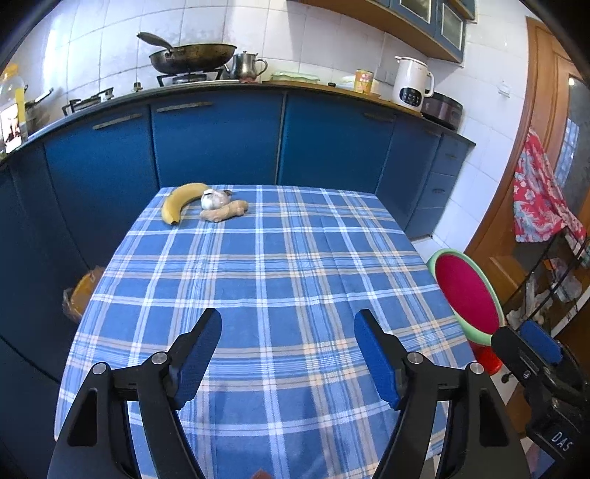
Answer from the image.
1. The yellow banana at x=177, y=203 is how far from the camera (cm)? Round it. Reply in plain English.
Along the camera's viewing axis, the yellow banana at x=177, y=203 is 40 centimetres out.
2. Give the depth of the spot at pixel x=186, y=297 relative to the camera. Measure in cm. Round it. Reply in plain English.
The camera depth at the spot at pixel x=186, y=297 is 27 centimetres.
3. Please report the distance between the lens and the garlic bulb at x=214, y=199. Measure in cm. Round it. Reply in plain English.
The range from the camera to the garlic bulb at x=214, y=199 is 41 centimetres.
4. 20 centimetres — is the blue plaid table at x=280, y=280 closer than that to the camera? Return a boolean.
false
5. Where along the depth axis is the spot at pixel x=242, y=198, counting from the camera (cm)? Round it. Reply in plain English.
The spot at pixel x=242, y=198 appears at a camera distance of 47 centimetres.
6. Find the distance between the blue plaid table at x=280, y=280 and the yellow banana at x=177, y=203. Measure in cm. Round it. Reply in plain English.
From the blue plaid table at x=280, y=280 to the yellow banana at x=177, y=203 it is 26 centimetres.
